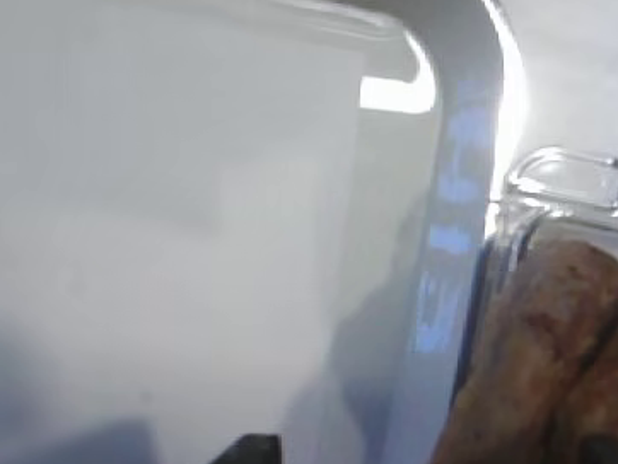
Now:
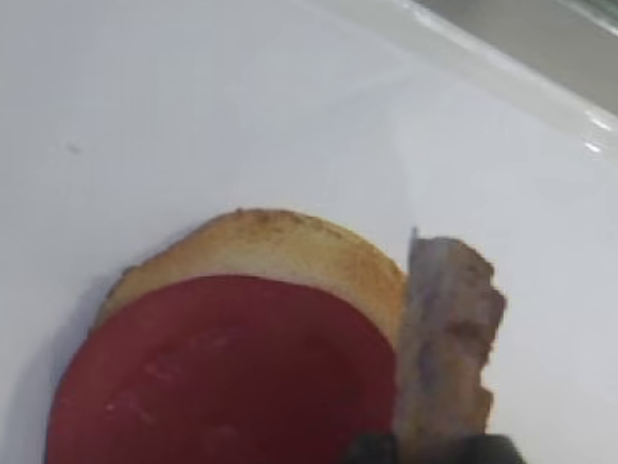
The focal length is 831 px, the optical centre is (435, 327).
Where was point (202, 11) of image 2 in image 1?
out of view
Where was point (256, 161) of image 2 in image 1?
out of view
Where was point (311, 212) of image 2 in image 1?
out of view
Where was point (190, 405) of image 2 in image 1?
out of view
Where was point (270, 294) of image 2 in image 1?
out of view
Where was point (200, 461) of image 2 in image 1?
out of view
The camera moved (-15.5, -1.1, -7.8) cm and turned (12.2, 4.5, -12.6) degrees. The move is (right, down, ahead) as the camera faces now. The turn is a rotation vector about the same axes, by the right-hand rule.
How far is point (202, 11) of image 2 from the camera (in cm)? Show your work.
In image 1: out of view, so can't triangulate
Depth by eye ≈ 22.0 cm
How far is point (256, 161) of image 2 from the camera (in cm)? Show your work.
In image 1: out of view, so can't triangulate
Depth by eye ≈ 22.2 cm
